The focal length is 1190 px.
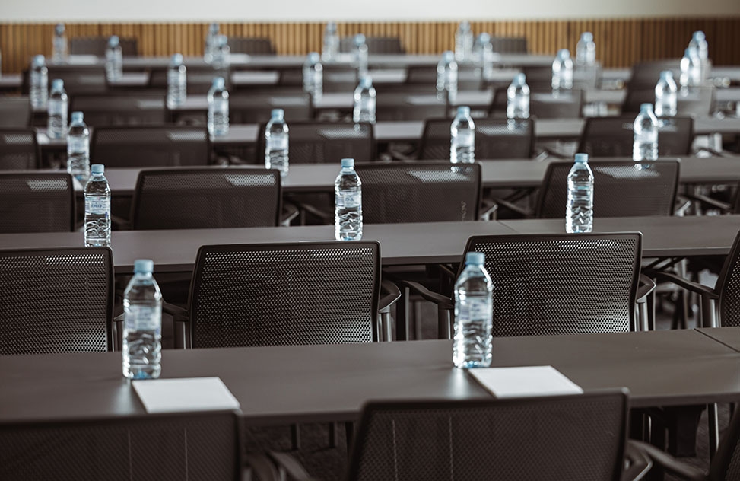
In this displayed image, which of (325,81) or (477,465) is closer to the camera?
(477,465)

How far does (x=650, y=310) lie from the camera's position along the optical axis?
4680mm

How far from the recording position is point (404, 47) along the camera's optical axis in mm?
17531

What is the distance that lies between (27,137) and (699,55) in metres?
9.11

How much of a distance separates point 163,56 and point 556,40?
5.82 metres

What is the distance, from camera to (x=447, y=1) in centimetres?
1745

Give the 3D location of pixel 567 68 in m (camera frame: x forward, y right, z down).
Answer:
(12.51, 2.08, -1.82)

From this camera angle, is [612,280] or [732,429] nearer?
[732,429]

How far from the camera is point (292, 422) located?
2.49m

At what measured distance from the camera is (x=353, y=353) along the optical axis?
9.68 feet

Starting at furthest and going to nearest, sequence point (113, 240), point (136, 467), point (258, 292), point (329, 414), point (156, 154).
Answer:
point (156, 154), point (113, 240), point (258, 292), point (329, 414), point (136, 467)

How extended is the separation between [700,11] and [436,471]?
665 inches

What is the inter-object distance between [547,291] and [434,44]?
1429 cm

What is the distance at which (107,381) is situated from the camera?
8.82 ft

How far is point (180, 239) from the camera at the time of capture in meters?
4.30

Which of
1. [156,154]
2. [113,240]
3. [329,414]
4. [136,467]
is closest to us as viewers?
[136,467]

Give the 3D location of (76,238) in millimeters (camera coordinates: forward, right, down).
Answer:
(4312, -1067, -7)

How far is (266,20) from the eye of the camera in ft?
56.2

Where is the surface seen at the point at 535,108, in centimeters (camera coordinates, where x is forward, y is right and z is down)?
(892, 124, -99)

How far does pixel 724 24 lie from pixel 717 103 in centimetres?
675

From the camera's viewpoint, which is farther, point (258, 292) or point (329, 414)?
point (258, 292)

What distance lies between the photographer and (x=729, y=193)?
693 centimetres

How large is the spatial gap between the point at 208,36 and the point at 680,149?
9809 millimetres
